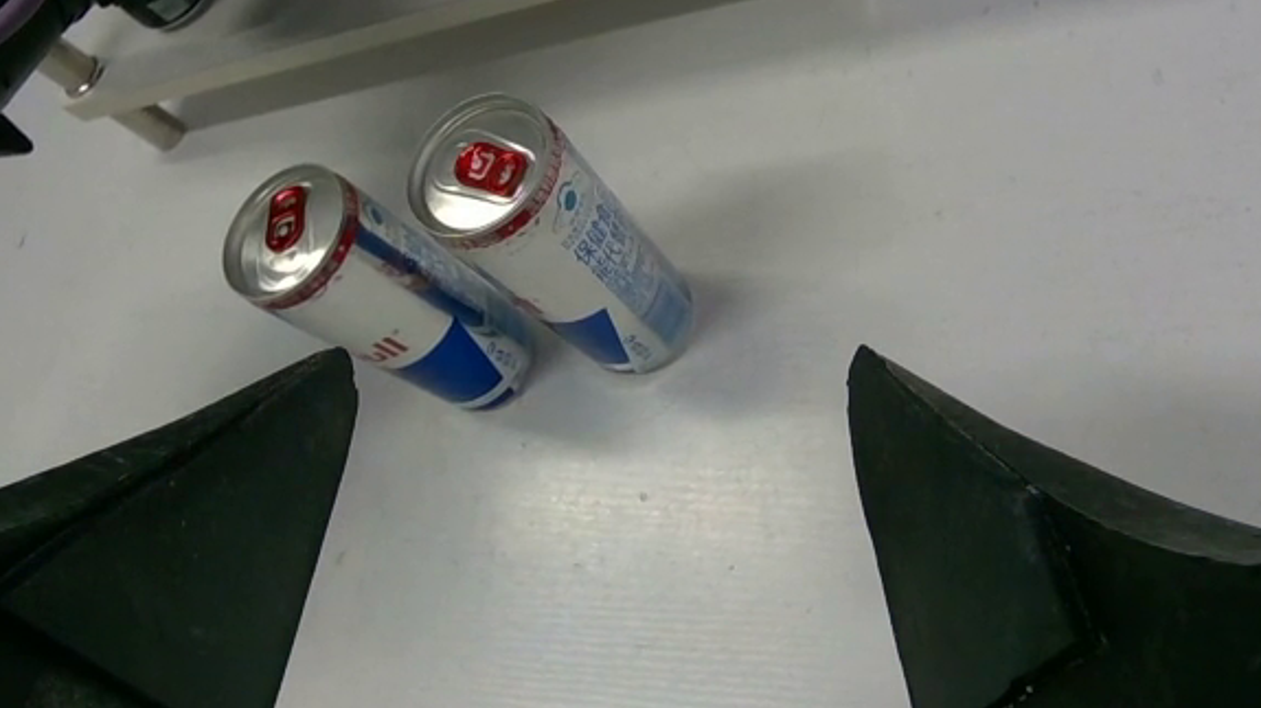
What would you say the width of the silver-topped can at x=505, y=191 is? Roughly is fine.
5 cm

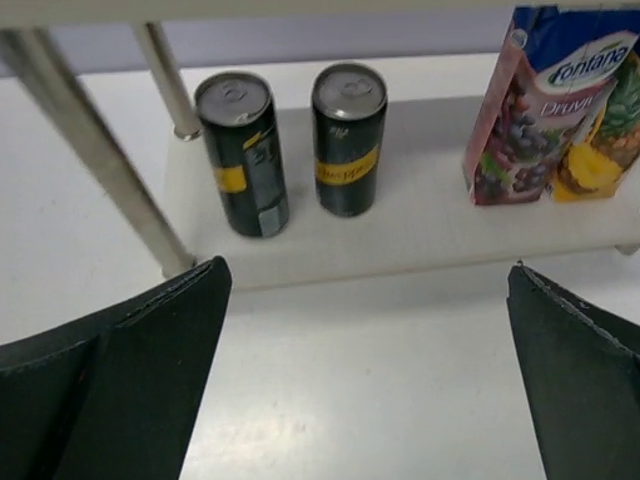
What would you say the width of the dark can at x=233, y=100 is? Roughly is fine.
5 cm

